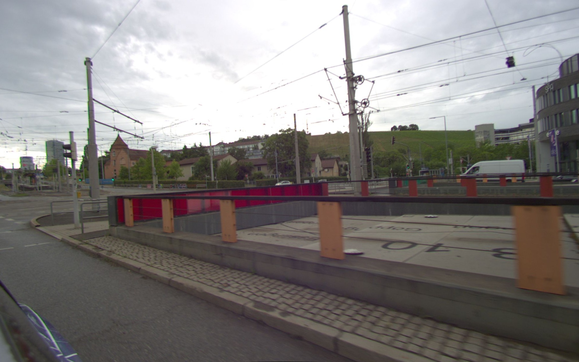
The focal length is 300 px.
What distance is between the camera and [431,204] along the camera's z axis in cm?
1117

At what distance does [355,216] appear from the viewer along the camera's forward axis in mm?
11438

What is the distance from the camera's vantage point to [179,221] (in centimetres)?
882

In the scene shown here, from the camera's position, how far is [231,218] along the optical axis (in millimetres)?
10281

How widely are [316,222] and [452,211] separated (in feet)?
16.0

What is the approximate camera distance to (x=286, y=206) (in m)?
12.5

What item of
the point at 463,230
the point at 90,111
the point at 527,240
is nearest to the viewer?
the point at 527,240

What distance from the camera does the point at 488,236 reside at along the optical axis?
594cm

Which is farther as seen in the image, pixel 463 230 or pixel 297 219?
pixel 297 219

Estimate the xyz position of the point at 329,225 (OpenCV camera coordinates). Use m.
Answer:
(1.41, 1.40, 9.60)

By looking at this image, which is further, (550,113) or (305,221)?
(550,113)

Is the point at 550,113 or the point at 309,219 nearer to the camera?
the point at 309,219

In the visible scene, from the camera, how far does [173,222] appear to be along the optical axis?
8.65m

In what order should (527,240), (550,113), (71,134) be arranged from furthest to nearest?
(550,113) > (71,134) > (527,240)

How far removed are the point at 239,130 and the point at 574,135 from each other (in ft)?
170

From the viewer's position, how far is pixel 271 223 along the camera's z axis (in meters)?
11.4

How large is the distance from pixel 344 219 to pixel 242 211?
3.73 metres

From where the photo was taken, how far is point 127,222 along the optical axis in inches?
300

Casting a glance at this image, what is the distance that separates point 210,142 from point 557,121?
63026 mm

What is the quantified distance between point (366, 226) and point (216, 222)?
4773mm

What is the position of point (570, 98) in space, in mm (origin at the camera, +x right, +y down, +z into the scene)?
(42654, -11883, 45005)

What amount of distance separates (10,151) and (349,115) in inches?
1408

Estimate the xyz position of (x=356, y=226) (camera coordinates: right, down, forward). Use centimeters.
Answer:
(215, 135, 906)
